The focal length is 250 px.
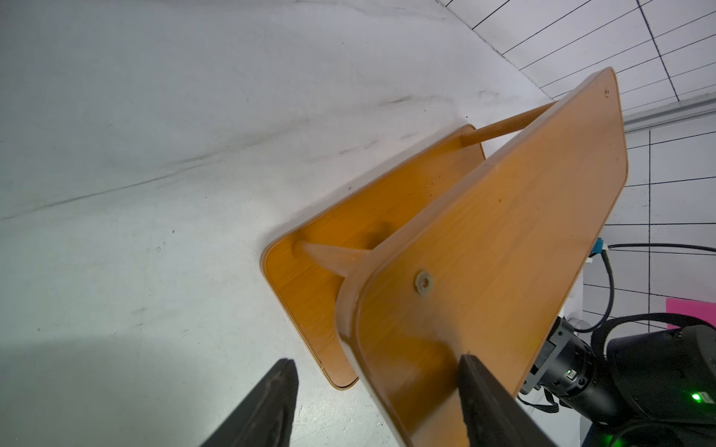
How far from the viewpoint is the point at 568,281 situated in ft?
0.501

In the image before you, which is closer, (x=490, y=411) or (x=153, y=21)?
(x=490, y=411)

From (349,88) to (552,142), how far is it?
17.1cm

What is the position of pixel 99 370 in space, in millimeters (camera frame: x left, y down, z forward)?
(154, 77, 142)

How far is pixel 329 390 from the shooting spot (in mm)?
220

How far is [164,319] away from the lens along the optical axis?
158mm

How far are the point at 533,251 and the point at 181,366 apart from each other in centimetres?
22.1

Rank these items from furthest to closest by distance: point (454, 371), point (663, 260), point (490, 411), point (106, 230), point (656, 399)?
point (663, 260)
point (656, 399)
point (106, 230)
point (454, 371)
point (490, 411)

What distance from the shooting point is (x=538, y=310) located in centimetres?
13.0

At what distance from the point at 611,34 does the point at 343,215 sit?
46.9 cm

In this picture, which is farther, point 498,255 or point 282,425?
point 498,255

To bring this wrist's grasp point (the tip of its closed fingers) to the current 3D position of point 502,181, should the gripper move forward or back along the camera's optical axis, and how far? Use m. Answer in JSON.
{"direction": "forward", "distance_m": 0.018}

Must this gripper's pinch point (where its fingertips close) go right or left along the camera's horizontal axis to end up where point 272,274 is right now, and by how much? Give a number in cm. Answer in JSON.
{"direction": "left", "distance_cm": 7.3}

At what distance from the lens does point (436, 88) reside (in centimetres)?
30.1

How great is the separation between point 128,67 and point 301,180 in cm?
11.9

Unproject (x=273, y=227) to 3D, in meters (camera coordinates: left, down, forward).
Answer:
(0.076, 0.002, 0.195)

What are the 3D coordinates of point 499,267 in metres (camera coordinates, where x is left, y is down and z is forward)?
(-0.056, 0.017, 0.110)

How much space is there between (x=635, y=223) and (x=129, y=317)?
0.829 metres

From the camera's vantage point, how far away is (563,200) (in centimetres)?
15.1

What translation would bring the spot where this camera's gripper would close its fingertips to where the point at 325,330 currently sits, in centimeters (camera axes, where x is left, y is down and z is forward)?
(3.8, 3.3, 11.6)

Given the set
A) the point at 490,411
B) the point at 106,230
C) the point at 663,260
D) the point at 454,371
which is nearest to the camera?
the point at 490,411

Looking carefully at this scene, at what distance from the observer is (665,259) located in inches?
20.05

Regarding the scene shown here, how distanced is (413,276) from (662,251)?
2.384 feet

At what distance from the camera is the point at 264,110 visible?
0.193 meters

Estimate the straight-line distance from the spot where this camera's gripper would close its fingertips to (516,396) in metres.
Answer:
0.075

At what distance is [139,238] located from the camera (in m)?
0.152

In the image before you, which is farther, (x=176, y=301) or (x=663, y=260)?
(x=663, y=260)
